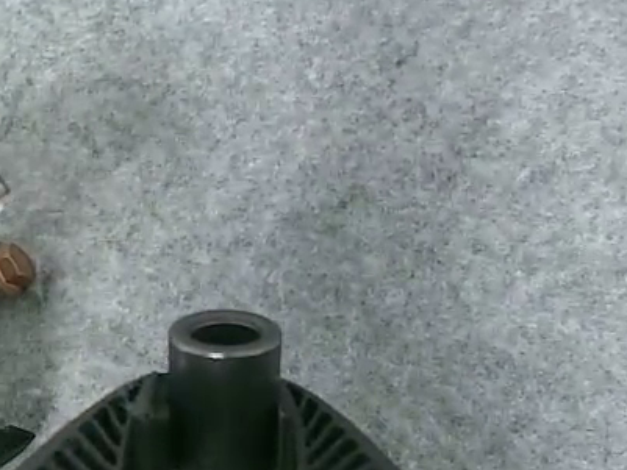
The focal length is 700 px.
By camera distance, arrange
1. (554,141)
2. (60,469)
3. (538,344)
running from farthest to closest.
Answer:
(554,141) → (538,344) → (60,469)

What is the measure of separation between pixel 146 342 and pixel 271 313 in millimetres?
45

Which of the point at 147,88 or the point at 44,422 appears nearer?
the point at 44,422

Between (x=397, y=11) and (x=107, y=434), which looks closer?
(x=107, y=434)

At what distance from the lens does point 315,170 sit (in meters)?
0.248

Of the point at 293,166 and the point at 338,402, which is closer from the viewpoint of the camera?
the point at 338,402

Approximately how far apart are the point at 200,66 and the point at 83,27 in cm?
5.5

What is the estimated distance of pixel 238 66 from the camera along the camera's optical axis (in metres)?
0.267

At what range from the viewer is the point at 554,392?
0.212 m

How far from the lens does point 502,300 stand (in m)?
0.224

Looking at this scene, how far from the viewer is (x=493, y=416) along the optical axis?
0.697ft

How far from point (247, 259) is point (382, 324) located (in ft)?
0.167

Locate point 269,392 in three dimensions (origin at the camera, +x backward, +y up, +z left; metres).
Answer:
(-0.121, -0.028, 0.008)

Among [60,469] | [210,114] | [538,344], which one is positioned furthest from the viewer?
[210,114]

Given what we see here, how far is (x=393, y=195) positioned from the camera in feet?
0.791

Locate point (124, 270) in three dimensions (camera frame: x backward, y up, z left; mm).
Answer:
(-246, -13, 67)

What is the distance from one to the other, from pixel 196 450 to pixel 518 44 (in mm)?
191

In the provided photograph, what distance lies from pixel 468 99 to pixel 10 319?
0.179 metres

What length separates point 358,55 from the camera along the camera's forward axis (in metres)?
0.261

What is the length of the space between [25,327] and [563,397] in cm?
18.0

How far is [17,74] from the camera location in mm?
281

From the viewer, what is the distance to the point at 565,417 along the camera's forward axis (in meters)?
0.210

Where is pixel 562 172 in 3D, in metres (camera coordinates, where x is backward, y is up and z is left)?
(-0.235, 0.020, -0.080)
